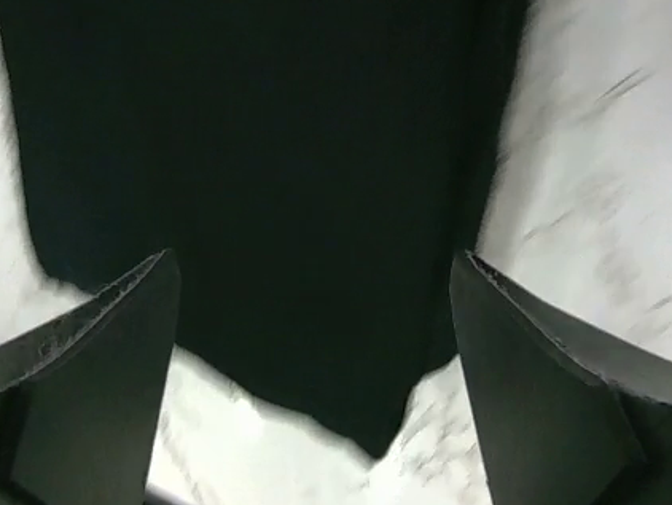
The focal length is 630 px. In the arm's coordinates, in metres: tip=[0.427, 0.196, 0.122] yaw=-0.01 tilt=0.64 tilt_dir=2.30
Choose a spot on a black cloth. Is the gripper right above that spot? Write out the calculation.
Black cloth: pixel (263, 15)
Spot straight below the gripper: (438, 140)
Offset right in the picture ≈ -0.072 m
Offset up in the picture ≈ 0.042 m
Picture right, in the arm's axes = (cos(yaw), sin(yaw)) = (cos(-0.01), sin(-0.01)) = (1.000, -0.010)
Picture up, in the arm's axes = (-sin(yaw), cos(yaw)) = (0.010, 1.000)
Move = offset right × picture right + offset up × picture up = -0.072 × (1.000, -0.010) + 0.042 × (0.010, 1.000) = (-0.072, 0.043) m
New position = tip + move = (0.427, 0.196) + (-0.072, 0.043) = (0.355, 0.239) m
Length of the move = √((-0.072)² + 0.043²) = 0.084 m
Lined up (within 0.02 m)? 0.084 ≥ 0.02, so no
